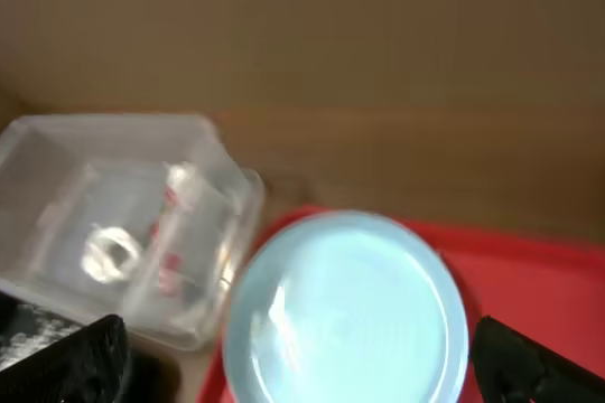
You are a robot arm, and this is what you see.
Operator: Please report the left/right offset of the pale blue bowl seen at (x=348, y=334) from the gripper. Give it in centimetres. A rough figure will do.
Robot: Right 4 centimetres
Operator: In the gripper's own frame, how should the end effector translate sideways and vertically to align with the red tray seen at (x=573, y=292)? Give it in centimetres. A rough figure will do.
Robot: Right 18 centimetres; down 9 centimetres
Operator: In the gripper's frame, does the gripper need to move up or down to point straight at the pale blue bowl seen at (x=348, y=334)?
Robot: Down
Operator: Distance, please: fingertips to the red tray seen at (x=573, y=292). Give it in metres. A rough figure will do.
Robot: 0.24 metres
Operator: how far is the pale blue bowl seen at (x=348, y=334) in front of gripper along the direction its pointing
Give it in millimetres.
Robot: 141 millimetres
